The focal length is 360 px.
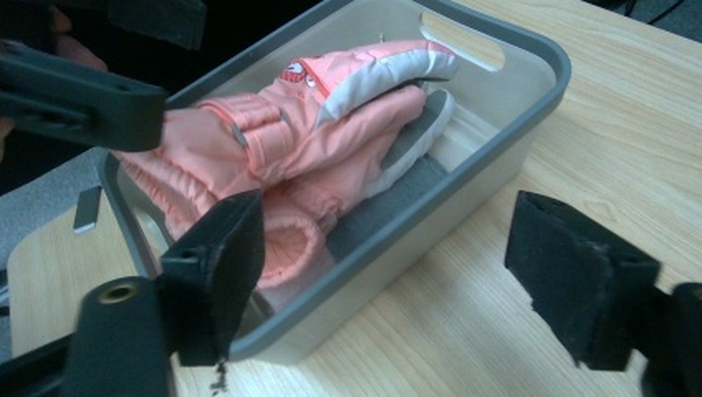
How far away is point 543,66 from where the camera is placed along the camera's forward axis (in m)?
0.222

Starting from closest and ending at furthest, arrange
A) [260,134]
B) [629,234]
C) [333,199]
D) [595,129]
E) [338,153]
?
[260,134] → [338,153] → [333,199] → [629,234] → [595,129]

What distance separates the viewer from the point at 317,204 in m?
0.204

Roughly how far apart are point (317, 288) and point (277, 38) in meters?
0.211

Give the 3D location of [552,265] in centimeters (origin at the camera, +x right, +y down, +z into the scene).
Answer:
(4.6, 1.5, 8.2)

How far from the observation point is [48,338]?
0.915ft

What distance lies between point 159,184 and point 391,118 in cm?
12.5

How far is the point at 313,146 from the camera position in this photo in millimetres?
176

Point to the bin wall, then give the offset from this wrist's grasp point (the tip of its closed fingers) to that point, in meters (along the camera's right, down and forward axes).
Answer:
(462, 174), offset (0.048, -0.018, 0.069)

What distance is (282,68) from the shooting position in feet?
0.979

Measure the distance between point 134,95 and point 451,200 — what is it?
0.528ft

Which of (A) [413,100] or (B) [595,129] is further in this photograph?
(B) [595,129]

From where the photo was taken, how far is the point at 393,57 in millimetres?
201

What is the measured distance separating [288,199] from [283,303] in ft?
0.269

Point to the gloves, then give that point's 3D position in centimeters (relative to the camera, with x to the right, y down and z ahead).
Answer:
(290,156), at (-2.8, -2.0, 17.0)

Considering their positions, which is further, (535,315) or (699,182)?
(699,182)

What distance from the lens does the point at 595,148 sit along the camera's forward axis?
272 mm

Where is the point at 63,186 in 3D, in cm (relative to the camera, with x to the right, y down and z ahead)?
(-83.4, -3.5, 103.9)

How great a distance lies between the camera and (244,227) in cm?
8.2
